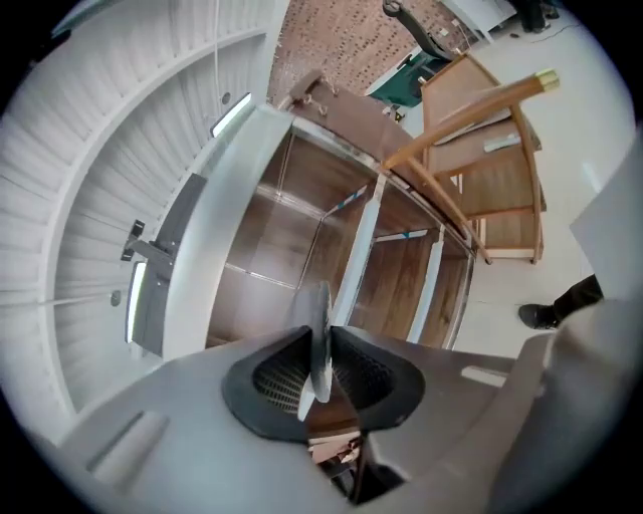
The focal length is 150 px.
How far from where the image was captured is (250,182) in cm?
23.2

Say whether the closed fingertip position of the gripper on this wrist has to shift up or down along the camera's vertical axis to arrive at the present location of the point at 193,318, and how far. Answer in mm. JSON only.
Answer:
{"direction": "down", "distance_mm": 55}

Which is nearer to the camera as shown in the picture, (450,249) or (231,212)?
(231,212)

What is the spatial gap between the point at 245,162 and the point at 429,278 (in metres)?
0.577

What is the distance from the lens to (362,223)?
362 mm

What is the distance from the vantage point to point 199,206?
0.642 ft

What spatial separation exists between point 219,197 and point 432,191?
0.513 m

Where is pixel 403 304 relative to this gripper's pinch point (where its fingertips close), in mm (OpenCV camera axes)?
(277, 123, 377)

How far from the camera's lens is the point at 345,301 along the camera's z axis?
33.8 cm

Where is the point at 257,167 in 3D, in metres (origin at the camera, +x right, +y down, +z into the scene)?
(-0.116, -0.157, 0.236)

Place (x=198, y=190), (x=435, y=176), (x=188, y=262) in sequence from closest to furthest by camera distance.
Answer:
(x=188, y=262)
(x=435, y=176)
(x=198, y=190)

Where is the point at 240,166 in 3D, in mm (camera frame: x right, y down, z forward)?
(-144, -156, 223)

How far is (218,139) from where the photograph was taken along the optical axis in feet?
6.541

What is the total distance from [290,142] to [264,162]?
0.425ft

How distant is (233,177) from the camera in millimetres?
220

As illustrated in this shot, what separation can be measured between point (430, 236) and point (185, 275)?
0.661 meters

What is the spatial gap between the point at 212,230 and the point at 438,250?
0.611m

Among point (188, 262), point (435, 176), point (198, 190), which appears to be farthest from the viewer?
point (198, 190)

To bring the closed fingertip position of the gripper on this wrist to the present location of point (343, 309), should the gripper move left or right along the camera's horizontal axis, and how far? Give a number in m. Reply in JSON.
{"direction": "right", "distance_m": 0.038}

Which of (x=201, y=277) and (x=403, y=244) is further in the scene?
(x=403, y=244)

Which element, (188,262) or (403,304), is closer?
(188,262)

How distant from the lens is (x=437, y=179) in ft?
1.080

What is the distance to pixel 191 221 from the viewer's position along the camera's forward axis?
0.192m

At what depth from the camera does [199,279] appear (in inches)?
8.08

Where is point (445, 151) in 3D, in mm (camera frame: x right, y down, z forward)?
(338, -287, 300)

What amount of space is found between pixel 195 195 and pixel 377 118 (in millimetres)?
1068

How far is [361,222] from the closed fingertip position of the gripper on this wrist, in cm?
30.7
